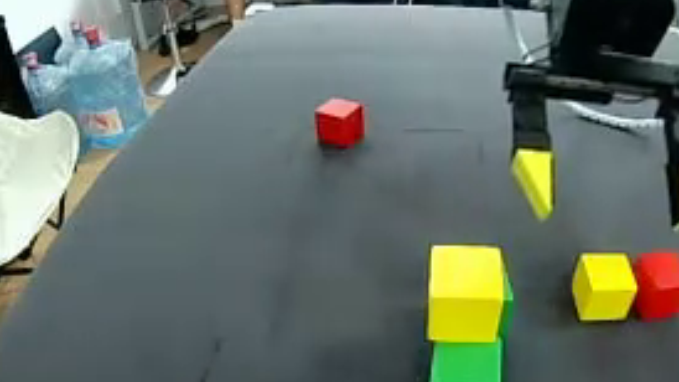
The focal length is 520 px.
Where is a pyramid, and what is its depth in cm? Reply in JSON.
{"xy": [467, 373], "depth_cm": 21.5}
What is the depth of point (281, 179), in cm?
41.6
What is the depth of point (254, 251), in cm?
35.6
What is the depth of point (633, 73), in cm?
30.3
